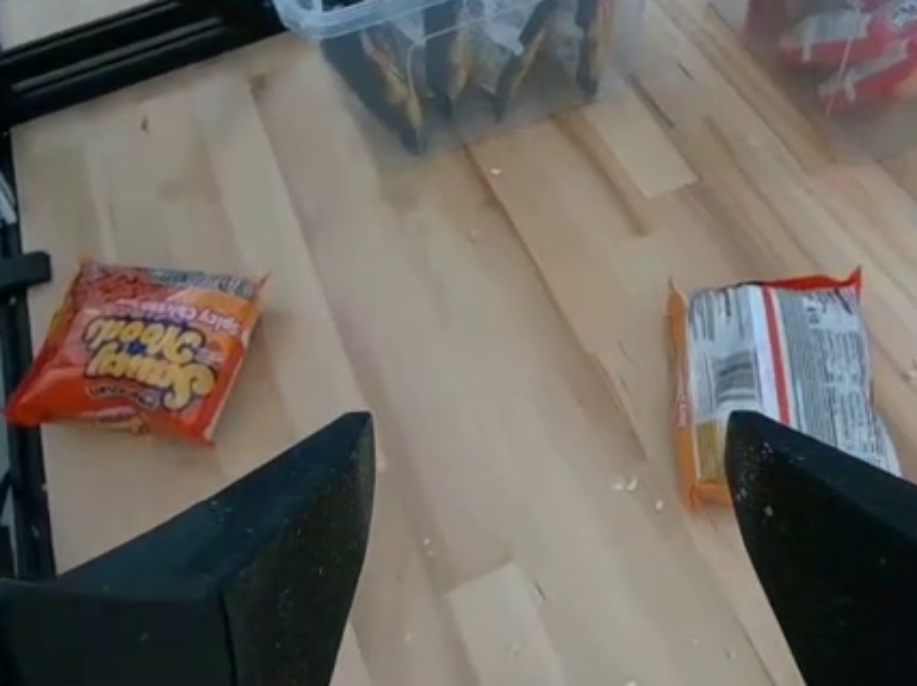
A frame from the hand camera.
Q1. To center the gripper on the orange packet at (x=141, y=357), go left or right?
A1. left

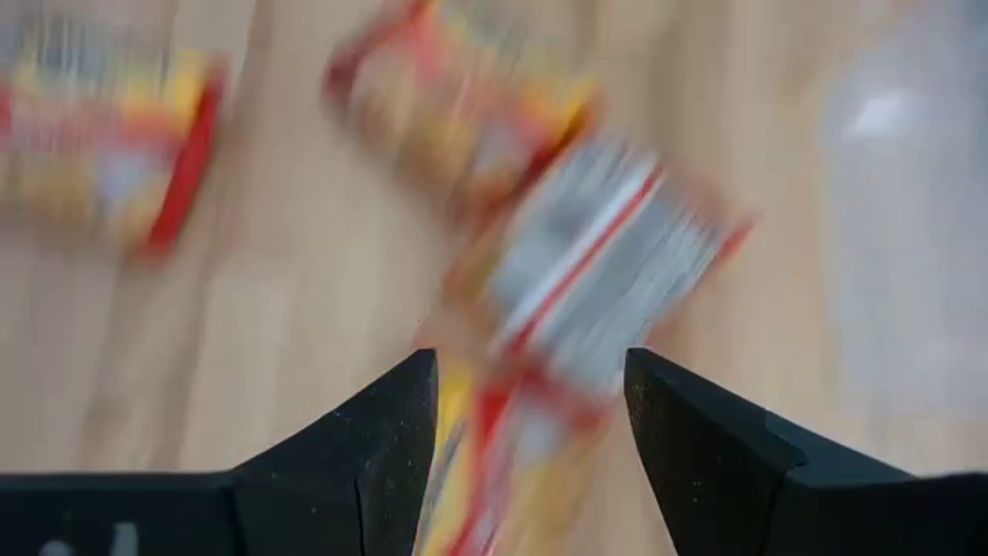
Q2. To center the gripper on the snack packet at (x=108, y=98), go left or right?
A2. left

